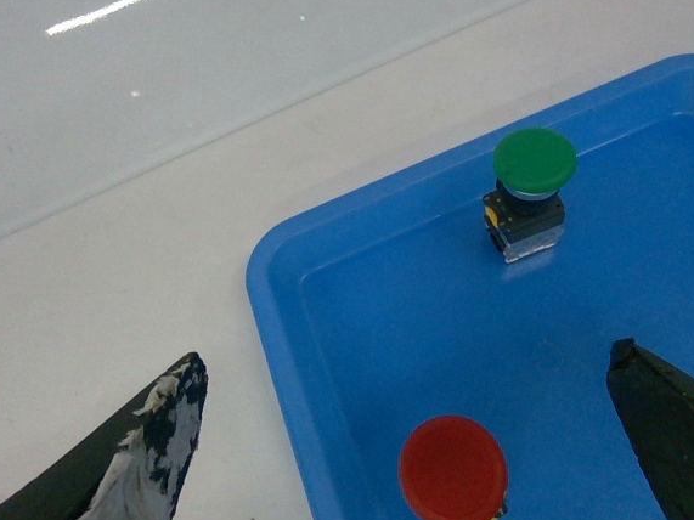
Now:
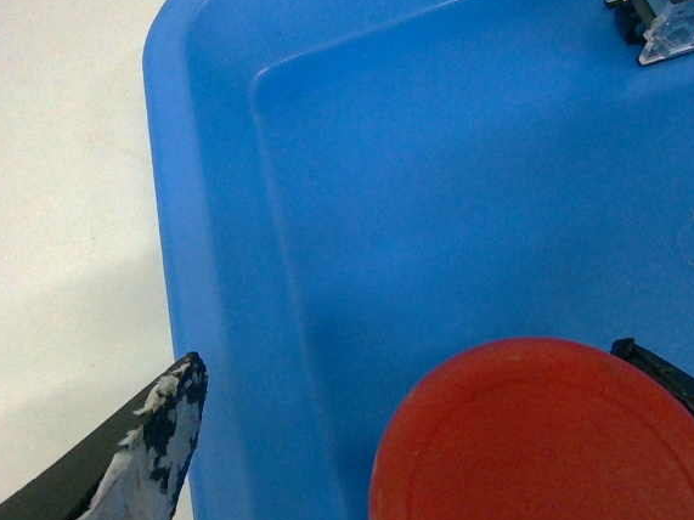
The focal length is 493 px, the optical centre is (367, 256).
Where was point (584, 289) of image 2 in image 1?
[487, 386]
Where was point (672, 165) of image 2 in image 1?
[526, 316]
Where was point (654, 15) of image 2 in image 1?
[505, 245]
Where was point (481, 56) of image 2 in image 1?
[424, 261]
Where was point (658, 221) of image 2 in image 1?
[521, 347]
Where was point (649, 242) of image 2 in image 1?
[517, 358]
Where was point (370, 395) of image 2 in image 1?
[385, 454]
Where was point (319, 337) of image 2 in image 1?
[354, 426]
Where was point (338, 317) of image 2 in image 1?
[363, 414]
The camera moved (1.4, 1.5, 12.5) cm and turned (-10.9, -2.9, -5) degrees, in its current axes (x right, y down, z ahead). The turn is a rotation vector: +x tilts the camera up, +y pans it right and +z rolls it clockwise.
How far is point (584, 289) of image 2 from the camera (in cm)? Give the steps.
Match in image 1: (487, 386)
Lens distortion: small
With the camera's turn undone = (487, 386) rotated by (10.9, 2.9, 5) degrees = (502, 301)
Shift in x = 502 - 584 = -82 px
Pixels from centre = 502 - 367 = 135 px
Depth = (focal length · move right - pixels from centre · move ahead) / shift = (493 · 1.4 - 135 · 12.5) / (-82) = (690.2 - 1687.5) / (-82) = -997.3 / (-82) = 12.2 cm
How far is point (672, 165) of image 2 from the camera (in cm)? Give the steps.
Match in image 1: (526, 316)
Lens distortion: small
With the camera's turn undone = (526, 316) rotated by (10.9, 2.9, 5) degrees = (551, 237)
Shift in x = 551 - 672 = -121 px
Pixels from centre = 551 - 367 = 184 px
Depth = (focal length · move right - pixels from centre · move ahead) / shift = (493 · 1.4 - 184 · 12.5) / (-121) = (690.2 - 2300) / (-121) = -1609.8 / (-121) = 13.3 cm
